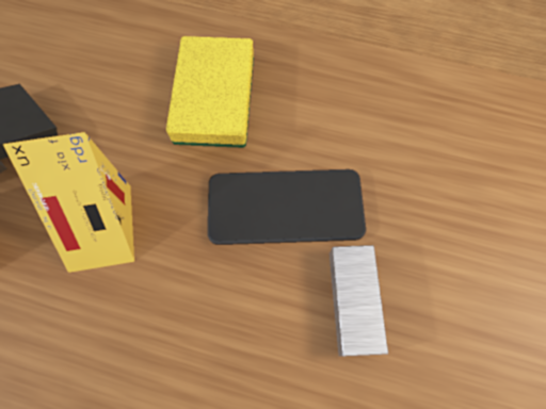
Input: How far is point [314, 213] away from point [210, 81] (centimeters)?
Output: 16.3 cm
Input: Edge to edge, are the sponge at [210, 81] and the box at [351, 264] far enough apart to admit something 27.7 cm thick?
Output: no
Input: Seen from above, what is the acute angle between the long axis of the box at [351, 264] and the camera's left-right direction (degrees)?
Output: 88 degrees
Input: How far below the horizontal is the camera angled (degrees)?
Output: 70 degrees
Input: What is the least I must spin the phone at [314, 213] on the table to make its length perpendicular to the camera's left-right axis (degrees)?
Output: 89 degrees
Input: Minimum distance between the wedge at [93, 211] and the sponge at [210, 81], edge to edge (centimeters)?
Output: 5.8 cm
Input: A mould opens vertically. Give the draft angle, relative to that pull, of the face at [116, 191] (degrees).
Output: 0 degrees
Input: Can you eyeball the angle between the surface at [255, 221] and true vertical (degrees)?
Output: 90 degrees
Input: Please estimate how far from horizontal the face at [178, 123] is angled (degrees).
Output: 0 degrees
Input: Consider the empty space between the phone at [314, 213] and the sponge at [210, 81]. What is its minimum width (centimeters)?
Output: 2.9 cm
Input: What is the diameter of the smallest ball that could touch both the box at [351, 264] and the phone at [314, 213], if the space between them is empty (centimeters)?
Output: 1.1 cm
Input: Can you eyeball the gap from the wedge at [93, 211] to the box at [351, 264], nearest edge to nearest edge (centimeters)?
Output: 17.2 cm
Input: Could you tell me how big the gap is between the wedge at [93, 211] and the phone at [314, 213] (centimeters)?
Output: 6.7 cm
